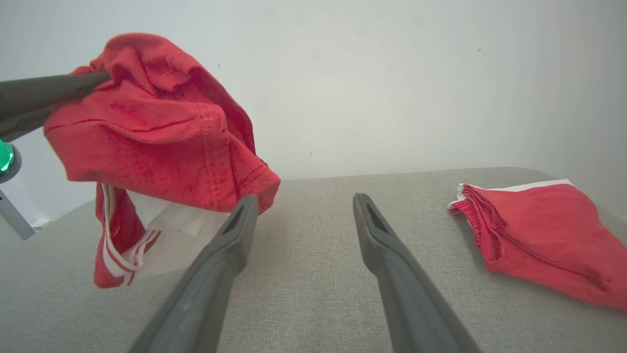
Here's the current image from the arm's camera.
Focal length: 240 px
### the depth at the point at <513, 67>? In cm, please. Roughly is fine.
Around 48 centimetres.

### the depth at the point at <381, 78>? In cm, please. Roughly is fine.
Around 53 centimetres.

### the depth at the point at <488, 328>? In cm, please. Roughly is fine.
Around 20 centimetres.

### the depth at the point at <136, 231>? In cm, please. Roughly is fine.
Around 21 centimetres.

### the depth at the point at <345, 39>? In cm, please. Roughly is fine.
Around 50 centimetres.

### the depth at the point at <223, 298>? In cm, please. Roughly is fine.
Around 7 centimetres.

